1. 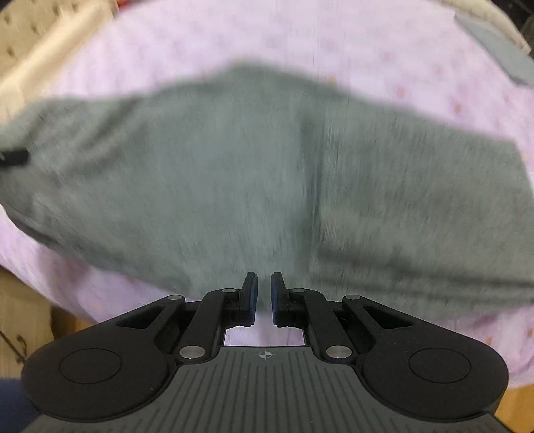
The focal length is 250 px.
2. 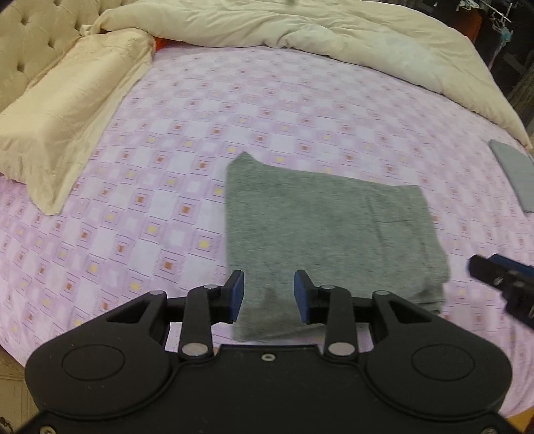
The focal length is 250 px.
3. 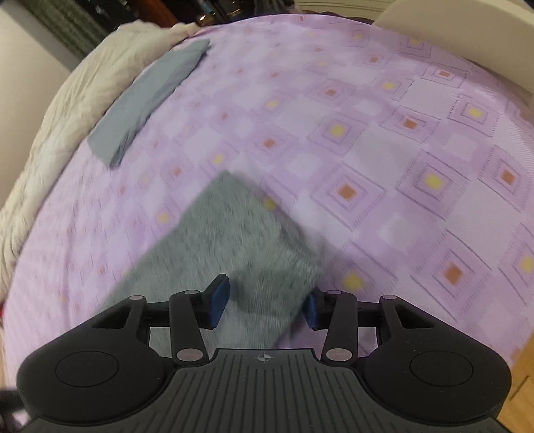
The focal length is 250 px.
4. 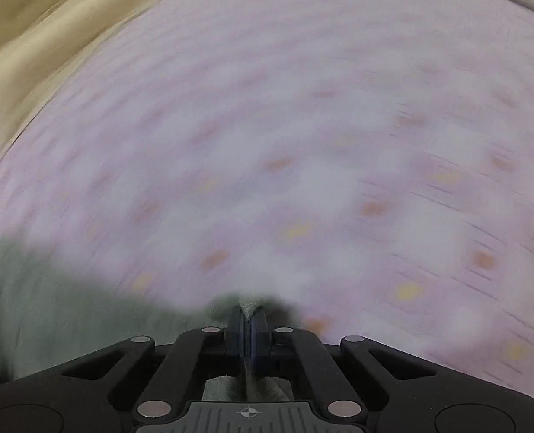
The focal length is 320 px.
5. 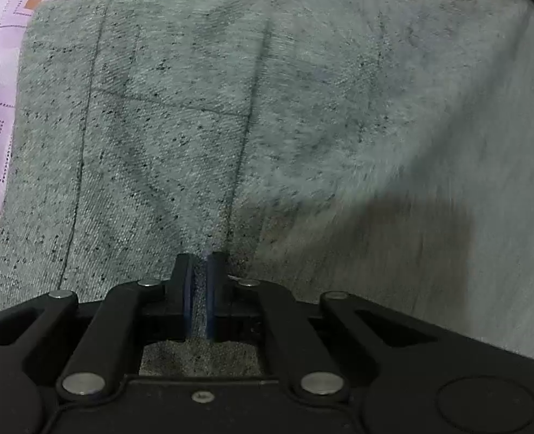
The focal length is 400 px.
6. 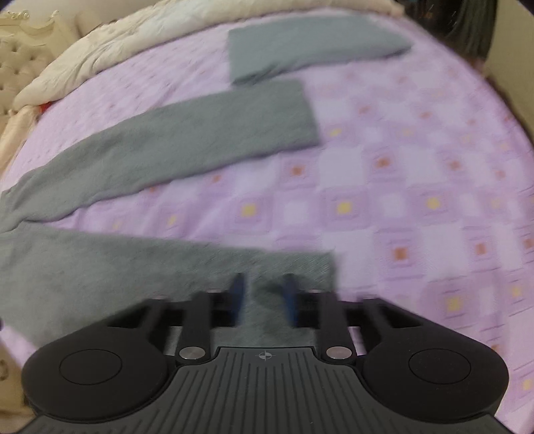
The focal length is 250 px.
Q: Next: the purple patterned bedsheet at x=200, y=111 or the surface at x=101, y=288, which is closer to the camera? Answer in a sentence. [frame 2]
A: The surface at x=101, y=288 is closer.
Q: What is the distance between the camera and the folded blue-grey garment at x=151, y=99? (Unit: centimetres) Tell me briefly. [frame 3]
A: Somewhere near 36.2 centimetres.
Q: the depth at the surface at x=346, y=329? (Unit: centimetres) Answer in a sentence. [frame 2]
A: That's 7.0 centimetres.
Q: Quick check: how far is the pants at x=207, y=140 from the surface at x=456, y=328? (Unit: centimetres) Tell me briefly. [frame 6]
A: Roughly 24.5 centimetres in a straight line.
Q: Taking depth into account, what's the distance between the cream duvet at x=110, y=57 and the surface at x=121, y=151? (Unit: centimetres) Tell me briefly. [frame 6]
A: Just about 67.6 centimetres.
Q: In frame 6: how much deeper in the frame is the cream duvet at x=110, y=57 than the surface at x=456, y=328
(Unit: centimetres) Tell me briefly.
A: About 46.1 centimetres further away.
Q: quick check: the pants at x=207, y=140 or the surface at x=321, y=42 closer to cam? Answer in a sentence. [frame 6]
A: It looks like the pants at x=207, y=140 is nearer.
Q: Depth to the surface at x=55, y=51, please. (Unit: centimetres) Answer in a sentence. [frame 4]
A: It's 41.0 centimetres away.
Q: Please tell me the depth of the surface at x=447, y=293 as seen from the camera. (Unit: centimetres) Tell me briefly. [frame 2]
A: Depth: 25.7 centimetres.
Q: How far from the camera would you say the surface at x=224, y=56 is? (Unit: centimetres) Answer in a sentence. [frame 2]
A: I'd say 52.3 centimetres.
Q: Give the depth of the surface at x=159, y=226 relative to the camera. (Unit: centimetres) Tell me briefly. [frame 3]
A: Depth: 21.8 centimetres.
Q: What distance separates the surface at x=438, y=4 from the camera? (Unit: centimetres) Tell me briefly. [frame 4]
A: Close to 27.7 centimetres.
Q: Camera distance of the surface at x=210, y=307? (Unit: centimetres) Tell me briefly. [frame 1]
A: Approximately 8.2 centimetres.
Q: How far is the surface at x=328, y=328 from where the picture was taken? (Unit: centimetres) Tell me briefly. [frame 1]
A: Maybe 6.9 centimetres.
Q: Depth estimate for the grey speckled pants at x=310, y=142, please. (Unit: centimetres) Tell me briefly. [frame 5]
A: Approximately 15.9 centimetres.
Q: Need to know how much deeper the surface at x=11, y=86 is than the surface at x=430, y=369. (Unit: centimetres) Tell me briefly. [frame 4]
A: Estimated 29.0 centimetres.
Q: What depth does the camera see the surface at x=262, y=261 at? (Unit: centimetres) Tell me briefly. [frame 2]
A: Roughly 23.8 centimetres from the viewpoint.
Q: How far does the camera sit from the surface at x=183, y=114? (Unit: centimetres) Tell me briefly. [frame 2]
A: 38.6 centimetres.
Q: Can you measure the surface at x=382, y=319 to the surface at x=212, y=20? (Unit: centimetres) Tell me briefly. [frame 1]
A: 42.6 centimetres
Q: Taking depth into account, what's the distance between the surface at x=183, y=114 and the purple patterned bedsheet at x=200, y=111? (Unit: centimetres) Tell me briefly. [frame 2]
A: Estimated: 3.1 centimetres.
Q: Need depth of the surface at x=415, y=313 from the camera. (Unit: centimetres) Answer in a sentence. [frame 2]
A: The surface at x=415, y=313 sits about 7.7 centimetres away.
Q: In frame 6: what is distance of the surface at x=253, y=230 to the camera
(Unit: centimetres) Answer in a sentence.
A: The depth is 16.8 centimetres.
